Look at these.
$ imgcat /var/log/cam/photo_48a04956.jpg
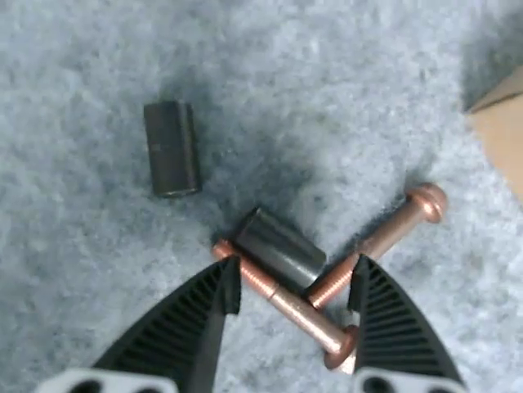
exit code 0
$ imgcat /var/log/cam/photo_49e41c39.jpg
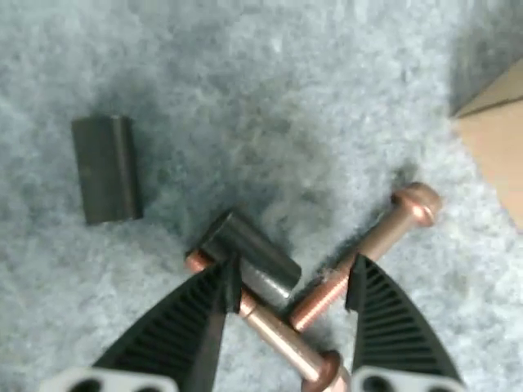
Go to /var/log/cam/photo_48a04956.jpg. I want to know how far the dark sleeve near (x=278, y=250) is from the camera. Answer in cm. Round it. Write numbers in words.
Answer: Fifteen centimetres.
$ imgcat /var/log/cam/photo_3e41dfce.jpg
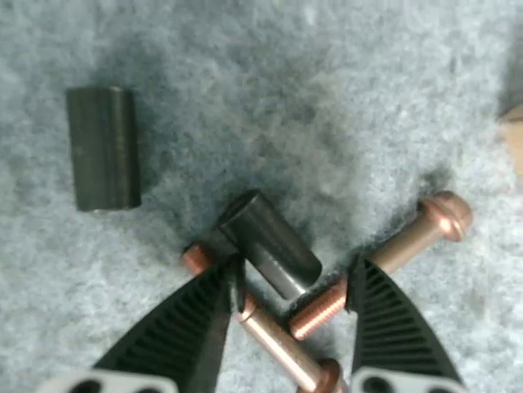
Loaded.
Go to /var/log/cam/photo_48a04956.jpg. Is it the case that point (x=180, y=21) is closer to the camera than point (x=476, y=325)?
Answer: Yes.
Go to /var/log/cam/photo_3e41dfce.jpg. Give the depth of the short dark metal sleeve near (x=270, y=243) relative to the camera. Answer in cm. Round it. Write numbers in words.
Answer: Twelve centimetres.
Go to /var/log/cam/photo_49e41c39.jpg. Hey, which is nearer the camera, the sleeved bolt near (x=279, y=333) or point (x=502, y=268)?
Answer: The sleeved bolt near (x=279, y=333).
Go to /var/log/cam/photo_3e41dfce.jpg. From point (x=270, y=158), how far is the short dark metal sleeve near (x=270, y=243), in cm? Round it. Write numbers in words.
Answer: Three centimetres.
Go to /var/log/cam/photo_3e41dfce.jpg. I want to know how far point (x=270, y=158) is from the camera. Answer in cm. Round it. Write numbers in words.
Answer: Thirteen centimetres.
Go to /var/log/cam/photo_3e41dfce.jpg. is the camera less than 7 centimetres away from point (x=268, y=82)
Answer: No.
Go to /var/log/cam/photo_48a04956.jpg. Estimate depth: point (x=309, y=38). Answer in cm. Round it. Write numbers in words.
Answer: Seventeen centimetres.
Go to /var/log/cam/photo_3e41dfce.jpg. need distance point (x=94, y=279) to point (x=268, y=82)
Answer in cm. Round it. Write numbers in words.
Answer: Eight centimetres.
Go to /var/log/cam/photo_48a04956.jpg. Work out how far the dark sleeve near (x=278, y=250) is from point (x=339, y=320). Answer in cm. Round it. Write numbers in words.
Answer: Five centimetres.
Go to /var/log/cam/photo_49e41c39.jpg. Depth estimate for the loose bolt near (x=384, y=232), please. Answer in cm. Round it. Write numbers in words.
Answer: Fifteen centimetres.
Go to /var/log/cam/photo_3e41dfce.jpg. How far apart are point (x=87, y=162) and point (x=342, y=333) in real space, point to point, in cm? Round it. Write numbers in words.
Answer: Eleven centimetres.
